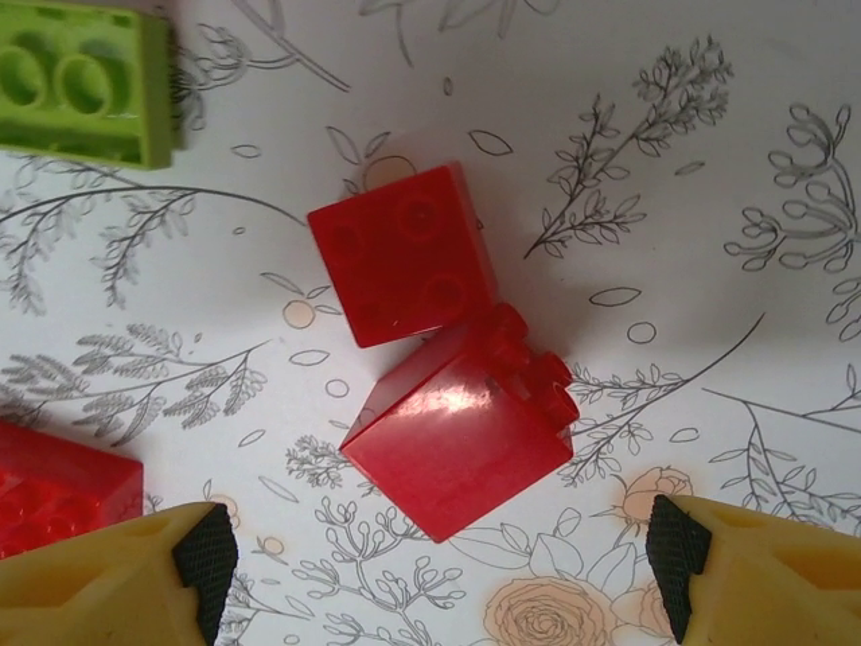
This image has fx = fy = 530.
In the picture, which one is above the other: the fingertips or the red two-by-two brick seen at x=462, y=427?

The red two-by-two brick seen at x=462, y=427

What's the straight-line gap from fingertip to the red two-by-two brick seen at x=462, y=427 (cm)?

Roughly 2 centimetres

